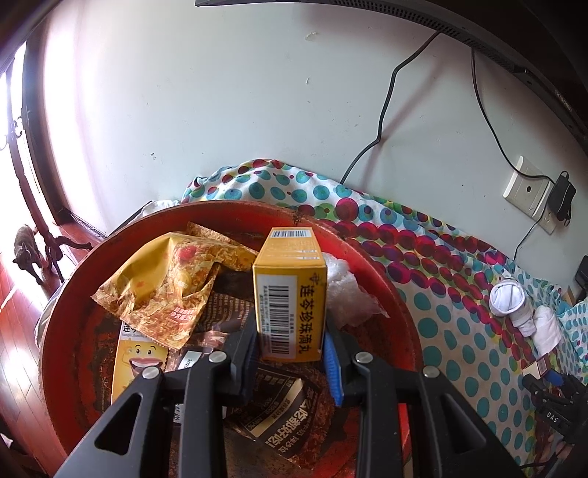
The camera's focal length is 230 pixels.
Quick one: depth of the red bowl at (399,305)? Answer: 6.7 inches.
What's the distance from my viewpoint to the yellow box at (290,298)? Answer: 3.5 inches.
Say which is more distant from the camera: the crinkled yellow snack bag at (173,291) or the dark printed packet at (283,416). Answer: The crinkled yellow snack bag.
What's the depth of point (466,287) in this frame? Answer: 9.8 inches.
Does point (193,74) appear closer to the camera than point (313,282) in this picture? Answer: No.
How much farther from the camera is point (433,180) than point (376,343)? Answer: 4.3 inches.
